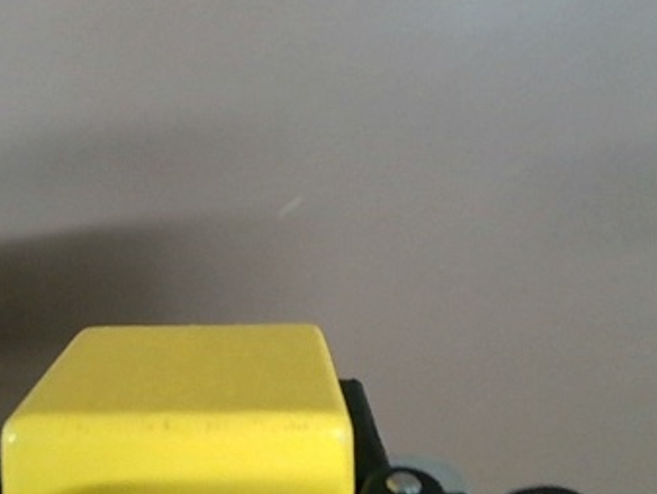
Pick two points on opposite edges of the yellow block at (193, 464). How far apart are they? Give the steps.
Physical span ≈ 5.0 cm
Opposite edges: (2, 466), (350, 463)
Apparent span = √((350 - 2)² + (466 - 463)²) = 348 px
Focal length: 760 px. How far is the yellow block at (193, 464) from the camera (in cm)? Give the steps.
Distance = focal length × physical span / apparent span = 760 × 5.0 / 348 = 10.9 cm
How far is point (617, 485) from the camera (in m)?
0.447
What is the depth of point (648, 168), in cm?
42.4
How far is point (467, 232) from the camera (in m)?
0.434
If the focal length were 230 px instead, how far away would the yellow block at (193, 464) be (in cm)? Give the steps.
Distance = focal length × physical span / apparent span = 230 × 5.0 / 348 = 3.3 cm
